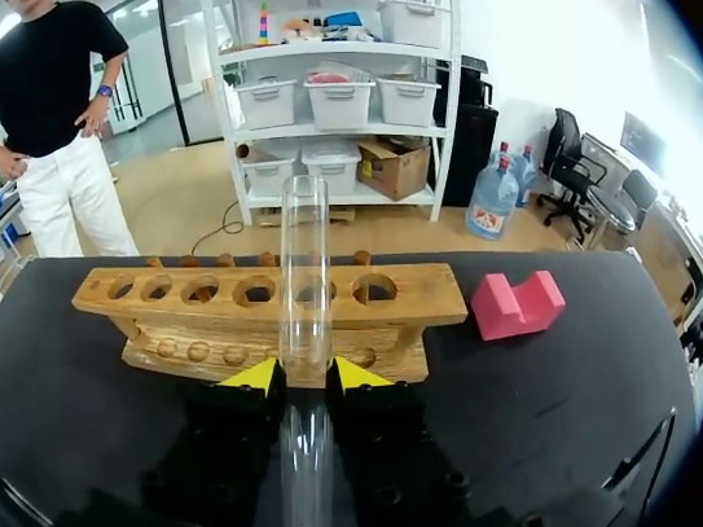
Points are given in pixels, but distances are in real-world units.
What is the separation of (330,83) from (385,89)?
0.913 feet

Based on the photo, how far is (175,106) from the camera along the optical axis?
2346mm

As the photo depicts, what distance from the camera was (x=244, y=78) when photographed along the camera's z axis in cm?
133.2

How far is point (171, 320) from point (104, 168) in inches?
37.44

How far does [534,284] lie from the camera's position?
8.25 inches

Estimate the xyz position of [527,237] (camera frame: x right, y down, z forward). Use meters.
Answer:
(1.198, -0.167, 1.564)

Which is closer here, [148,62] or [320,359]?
[320,359]

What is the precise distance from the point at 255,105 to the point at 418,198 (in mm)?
1011

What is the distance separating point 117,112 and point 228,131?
10.554ft

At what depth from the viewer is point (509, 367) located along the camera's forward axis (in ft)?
0.61

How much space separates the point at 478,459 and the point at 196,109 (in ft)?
11.82

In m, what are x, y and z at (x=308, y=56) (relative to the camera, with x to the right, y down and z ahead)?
(-0.207, -1.239, 1.275)

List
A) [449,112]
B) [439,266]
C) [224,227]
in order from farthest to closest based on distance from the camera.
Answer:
[224,227] → [449,112] → [439,266]

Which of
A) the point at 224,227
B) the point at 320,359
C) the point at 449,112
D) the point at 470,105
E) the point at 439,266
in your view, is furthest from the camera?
the point at 224,227

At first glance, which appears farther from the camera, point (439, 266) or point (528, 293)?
point (528, 293)

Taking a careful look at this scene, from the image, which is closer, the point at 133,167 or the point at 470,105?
the point at 470,105

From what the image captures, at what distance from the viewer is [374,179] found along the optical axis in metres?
1.47

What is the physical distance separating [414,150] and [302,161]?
0.59 meters

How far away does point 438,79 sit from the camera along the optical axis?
1419mm

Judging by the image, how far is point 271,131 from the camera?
1.16 meters

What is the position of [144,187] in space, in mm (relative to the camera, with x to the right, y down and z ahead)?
(-1992, -761, 2030)

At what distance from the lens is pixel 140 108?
2.34 meters

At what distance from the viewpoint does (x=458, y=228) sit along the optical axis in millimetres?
1585
